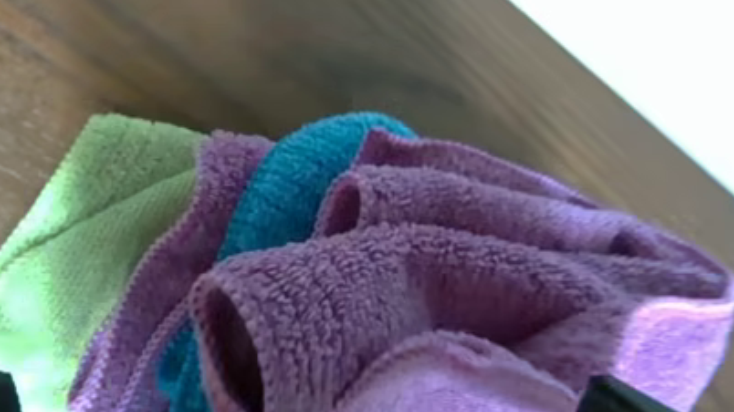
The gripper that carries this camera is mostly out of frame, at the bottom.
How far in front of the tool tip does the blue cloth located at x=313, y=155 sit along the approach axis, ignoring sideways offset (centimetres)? Approx. 7.3cm.
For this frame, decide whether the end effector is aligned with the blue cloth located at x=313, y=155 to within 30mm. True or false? True.
